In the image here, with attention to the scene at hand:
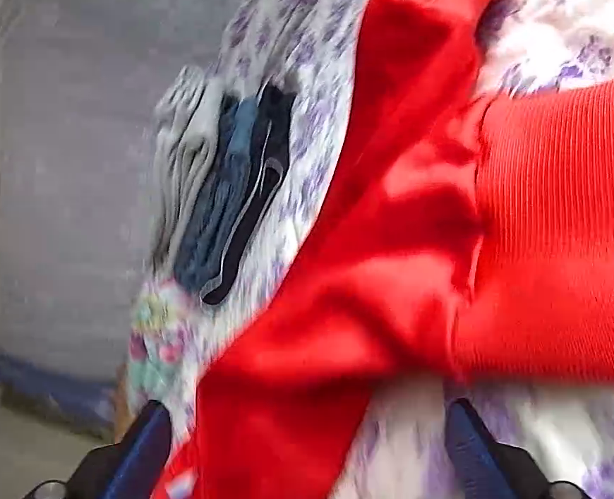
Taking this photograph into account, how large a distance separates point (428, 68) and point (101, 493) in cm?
15.9

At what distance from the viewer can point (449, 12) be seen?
133 millimetres

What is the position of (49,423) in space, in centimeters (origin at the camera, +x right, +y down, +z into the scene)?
(-129.5, 83.3, 176.4)

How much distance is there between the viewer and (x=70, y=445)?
174.4cm

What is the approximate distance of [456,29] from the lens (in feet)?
0.439

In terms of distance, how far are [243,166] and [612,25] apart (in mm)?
411

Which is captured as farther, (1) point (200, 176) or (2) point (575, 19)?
(1) point (200, 176)

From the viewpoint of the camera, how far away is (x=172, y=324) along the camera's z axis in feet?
2.418

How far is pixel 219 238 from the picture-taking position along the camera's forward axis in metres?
0.535

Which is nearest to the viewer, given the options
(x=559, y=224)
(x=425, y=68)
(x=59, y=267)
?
(x=559, y=224)

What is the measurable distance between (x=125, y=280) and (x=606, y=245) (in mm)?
1271

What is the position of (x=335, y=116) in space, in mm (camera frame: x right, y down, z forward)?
(23, -109, 343)

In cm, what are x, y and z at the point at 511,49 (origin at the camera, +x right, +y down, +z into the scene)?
(7.5, -7.6, 13.7)

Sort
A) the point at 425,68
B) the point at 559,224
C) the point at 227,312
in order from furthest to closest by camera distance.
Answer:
the point at 227,312 > the point at 425,68 > the point at 559,224

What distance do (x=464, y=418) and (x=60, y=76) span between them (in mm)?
1013

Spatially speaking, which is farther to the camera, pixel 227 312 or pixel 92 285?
pixel 92 285

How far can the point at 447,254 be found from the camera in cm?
12.0

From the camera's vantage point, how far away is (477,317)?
4.07 inches

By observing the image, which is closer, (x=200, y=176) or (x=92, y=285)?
(x=200, y=176)

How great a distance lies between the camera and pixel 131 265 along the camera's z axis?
3.835ft

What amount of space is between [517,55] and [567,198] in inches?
2.89

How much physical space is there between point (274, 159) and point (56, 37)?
675 mm

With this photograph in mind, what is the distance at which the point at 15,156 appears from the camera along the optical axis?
91.2cm
